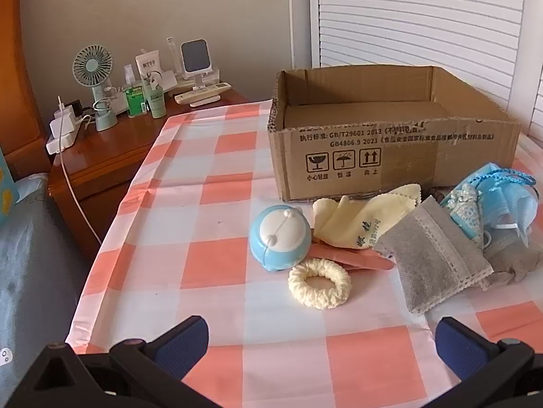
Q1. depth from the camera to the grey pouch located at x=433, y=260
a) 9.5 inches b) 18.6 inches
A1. a) 9.5 inches

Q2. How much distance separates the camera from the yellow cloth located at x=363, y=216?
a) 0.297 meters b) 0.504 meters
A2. a) 0.297 meters

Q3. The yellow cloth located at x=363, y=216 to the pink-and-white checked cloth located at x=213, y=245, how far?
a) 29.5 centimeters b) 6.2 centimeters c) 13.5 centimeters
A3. c) 13.5 centimeters

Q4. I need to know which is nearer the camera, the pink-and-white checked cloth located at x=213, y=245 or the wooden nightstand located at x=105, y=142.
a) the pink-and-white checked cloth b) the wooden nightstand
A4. a) the pink-and-white checked cloth

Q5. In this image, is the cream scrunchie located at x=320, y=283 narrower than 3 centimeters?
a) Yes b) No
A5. b) No

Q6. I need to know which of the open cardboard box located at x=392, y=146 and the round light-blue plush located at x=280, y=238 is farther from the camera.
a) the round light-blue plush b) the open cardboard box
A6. b) the open cardboard box

